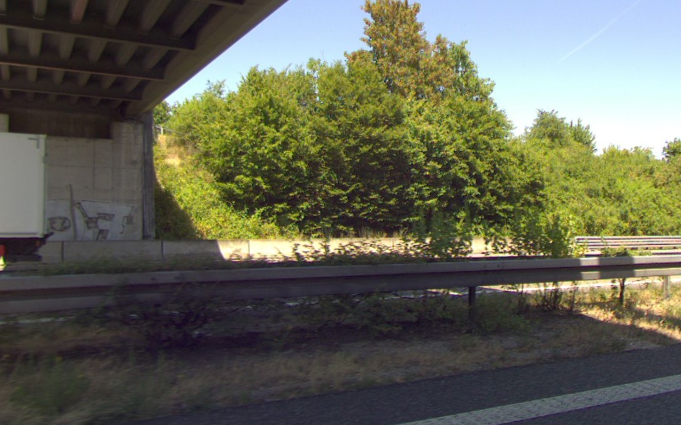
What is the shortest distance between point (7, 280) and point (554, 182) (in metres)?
39.9

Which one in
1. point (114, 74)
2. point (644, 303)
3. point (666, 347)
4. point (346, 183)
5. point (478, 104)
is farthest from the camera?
point (478, 104)

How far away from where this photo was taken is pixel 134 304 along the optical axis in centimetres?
595

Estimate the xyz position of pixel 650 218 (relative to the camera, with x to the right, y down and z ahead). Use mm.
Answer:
(20683, 396, 41049)

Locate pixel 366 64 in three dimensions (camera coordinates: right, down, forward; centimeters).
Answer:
(140, -777, 3412)

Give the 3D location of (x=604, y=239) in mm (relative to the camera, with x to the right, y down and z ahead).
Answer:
(4103, 402, 9593)

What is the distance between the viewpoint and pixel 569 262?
862cm

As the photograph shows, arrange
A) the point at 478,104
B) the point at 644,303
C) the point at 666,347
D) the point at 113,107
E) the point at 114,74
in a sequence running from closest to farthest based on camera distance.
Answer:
the point at 666,347 < the point at 644,303 < the point at 114,74 < the point at 113,107 < the point at 478,104

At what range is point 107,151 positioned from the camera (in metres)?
17.1

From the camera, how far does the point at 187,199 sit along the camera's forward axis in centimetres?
2918

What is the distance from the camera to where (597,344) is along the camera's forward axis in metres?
6.71

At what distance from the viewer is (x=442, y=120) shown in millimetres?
34709

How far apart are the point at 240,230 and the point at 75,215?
11945 mm

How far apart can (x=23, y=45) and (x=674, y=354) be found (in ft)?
59.0

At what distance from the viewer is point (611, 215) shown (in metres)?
39.6

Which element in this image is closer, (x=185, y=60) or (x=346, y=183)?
(x=185, y=60)

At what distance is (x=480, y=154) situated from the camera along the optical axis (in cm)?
3674

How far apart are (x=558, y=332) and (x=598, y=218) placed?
35.8 m

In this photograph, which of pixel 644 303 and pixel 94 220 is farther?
pixel 94 220

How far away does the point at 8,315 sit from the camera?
5761 mm

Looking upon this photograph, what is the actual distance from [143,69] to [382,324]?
14.9m

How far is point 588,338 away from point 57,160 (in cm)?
1416

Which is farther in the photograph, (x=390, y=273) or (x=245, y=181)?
(x=245, y=181)
